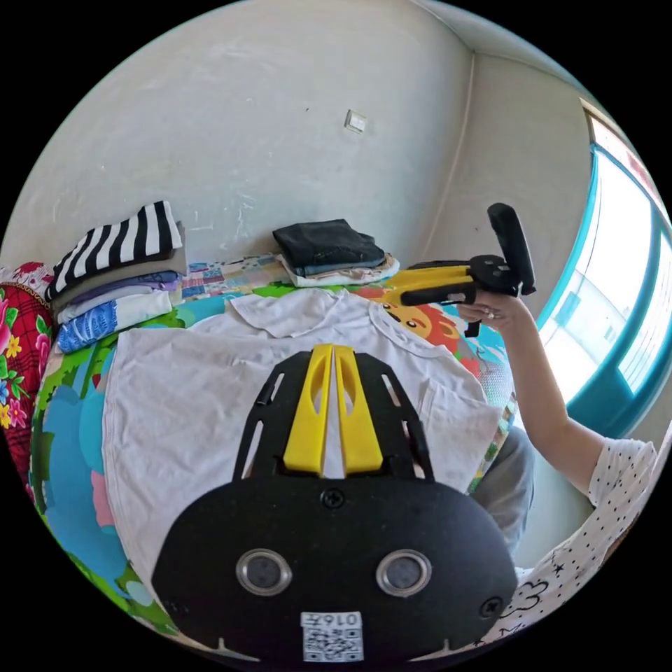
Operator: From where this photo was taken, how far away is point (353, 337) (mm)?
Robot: 473mm.
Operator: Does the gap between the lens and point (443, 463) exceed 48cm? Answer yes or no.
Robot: No.
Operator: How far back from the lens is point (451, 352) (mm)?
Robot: 515mm.
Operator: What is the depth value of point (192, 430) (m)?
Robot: 0.242m.
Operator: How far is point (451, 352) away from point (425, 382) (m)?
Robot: 0.189m.
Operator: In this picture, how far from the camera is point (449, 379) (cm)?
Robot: 41.4cm.
